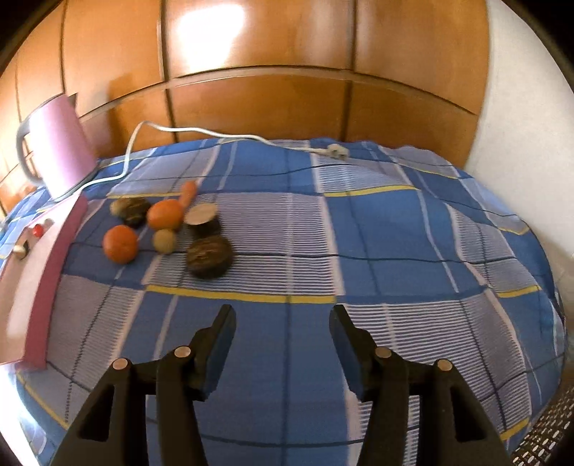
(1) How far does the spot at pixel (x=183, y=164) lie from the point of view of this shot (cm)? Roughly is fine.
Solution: 34 cm
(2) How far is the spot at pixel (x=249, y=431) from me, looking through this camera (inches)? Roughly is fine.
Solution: 4 in
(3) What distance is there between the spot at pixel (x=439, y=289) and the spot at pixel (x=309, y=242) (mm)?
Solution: 138 mm
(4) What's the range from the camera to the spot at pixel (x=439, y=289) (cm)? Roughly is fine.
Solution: 17 cm
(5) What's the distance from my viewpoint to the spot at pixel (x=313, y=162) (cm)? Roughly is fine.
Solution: 29 cm
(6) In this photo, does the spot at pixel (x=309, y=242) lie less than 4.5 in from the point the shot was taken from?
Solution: No
